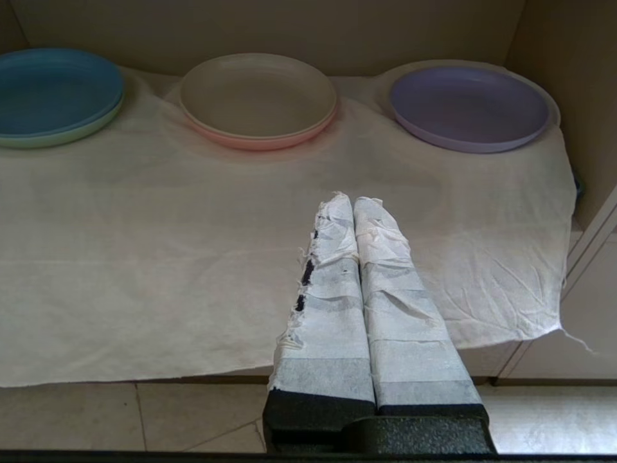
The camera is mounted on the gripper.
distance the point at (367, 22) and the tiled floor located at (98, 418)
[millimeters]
824
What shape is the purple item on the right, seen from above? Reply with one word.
Round
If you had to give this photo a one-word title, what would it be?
Tableware
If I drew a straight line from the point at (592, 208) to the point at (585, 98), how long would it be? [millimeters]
137
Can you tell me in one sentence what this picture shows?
A gripper with two fingers wrapped in white tape reaches over a pale cloth, with stacks of pastel-colored plates set out along the far side.
